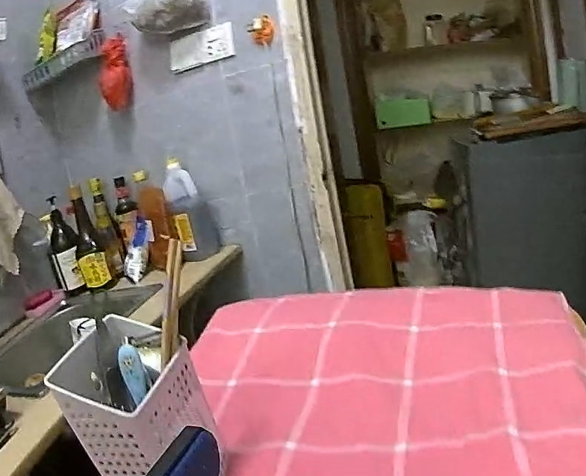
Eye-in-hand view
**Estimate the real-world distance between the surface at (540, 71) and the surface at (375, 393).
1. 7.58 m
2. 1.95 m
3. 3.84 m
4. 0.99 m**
2

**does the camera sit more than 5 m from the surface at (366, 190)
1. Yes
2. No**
2

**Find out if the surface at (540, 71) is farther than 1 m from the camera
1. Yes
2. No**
1

